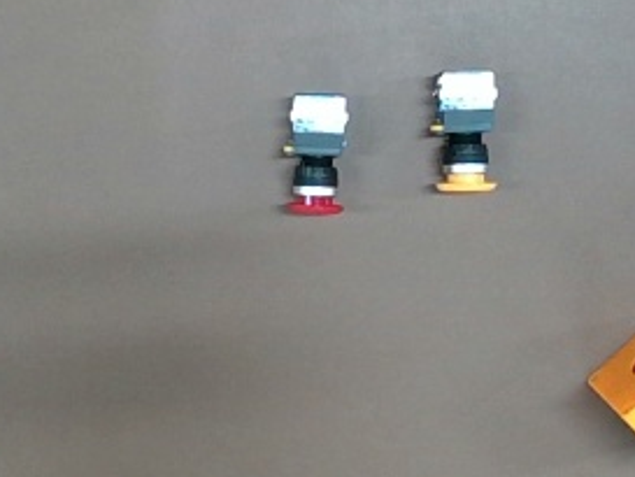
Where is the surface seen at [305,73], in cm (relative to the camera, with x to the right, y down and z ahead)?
(-0.8, -10.9, 59.0)

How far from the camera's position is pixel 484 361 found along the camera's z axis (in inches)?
24.55

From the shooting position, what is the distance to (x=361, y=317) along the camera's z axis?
618mm

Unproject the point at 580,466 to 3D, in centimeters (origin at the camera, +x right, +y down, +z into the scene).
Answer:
(18.0, 15.6, 63.6)

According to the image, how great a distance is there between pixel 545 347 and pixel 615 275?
0.067 metres

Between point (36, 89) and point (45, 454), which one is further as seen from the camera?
point (45, 454)

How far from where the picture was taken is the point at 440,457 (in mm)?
635

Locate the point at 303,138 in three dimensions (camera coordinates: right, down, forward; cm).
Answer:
(-0.9, -6.4, 57.1)

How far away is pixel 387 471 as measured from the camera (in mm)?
636

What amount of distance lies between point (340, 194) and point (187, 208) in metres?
0.104

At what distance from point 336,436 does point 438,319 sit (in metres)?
0.108

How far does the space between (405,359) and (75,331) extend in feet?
0.746

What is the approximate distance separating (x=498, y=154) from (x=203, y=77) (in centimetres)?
20.2

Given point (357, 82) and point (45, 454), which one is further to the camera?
point (45, 454)

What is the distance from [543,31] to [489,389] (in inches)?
9.56

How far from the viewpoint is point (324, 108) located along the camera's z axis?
57.0 centimetres

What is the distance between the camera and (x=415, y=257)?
61.1 centimetres

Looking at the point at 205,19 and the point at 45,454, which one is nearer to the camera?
the point at 205,19

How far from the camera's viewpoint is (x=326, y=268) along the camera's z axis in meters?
0.612

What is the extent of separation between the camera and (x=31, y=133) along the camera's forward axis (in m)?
0.595

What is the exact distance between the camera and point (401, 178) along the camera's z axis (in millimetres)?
602
